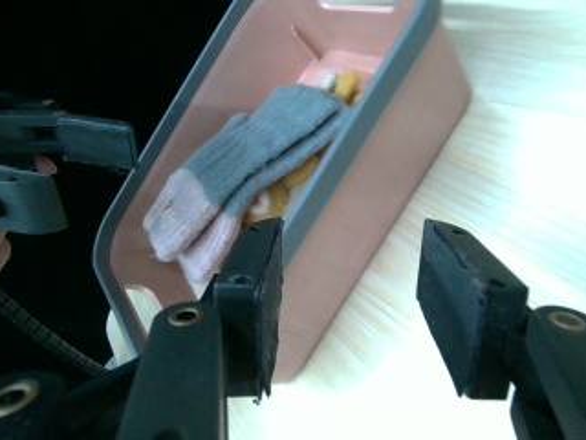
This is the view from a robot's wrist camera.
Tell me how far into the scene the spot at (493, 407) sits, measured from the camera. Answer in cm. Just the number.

18.5

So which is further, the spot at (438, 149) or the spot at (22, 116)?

spot at (438, 149)

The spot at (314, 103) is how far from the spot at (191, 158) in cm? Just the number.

10.6

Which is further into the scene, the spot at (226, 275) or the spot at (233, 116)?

spot at (233, 116)

